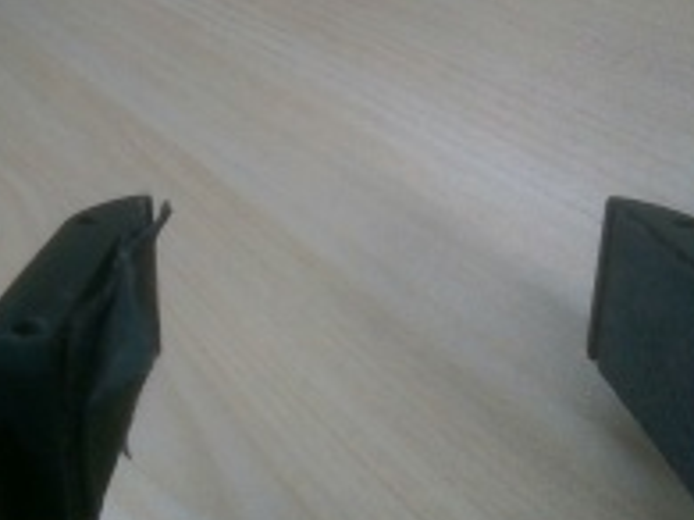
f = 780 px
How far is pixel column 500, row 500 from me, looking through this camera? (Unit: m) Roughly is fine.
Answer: Pixel column 500, row 500 sits about 0.13 metres away.
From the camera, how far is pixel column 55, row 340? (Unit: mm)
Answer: Around 68 millimetres.
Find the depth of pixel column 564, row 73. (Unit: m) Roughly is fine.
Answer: Roughly 0.15 metres.
